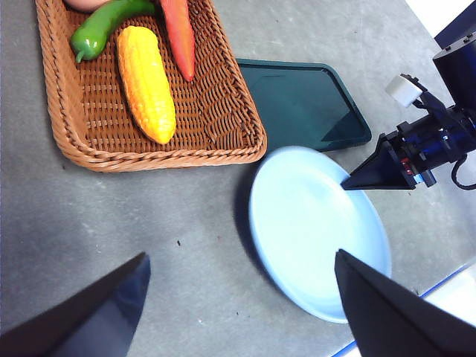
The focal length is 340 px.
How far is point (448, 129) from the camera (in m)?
0.358
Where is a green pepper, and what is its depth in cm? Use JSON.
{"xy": [104, 23], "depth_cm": 36.2}
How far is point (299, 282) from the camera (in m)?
0.362
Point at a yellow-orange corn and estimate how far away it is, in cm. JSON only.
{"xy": [146, 82], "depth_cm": 33.0}
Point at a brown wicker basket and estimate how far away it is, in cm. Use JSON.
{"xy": [82, 152], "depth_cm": 25.6}
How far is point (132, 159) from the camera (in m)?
0.271
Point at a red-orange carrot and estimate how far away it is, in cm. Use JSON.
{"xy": [178, 36], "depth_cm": 40.5}
